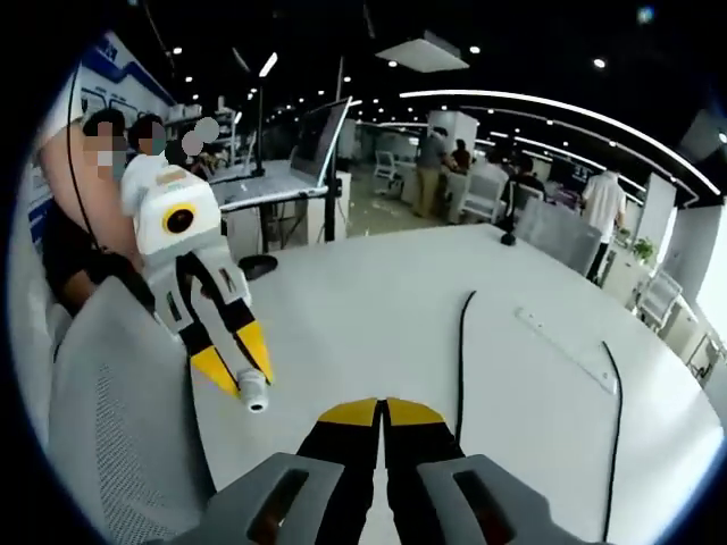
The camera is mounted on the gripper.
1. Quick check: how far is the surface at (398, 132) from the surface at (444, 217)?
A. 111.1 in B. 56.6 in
A
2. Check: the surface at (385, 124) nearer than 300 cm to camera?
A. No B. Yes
A
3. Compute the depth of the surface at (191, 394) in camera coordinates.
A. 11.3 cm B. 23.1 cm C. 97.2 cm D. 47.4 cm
B
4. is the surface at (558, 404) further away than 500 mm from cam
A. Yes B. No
B
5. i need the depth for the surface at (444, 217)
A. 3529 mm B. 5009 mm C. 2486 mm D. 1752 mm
A
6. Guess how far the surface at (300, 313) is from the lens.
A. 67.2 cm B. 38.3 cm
B
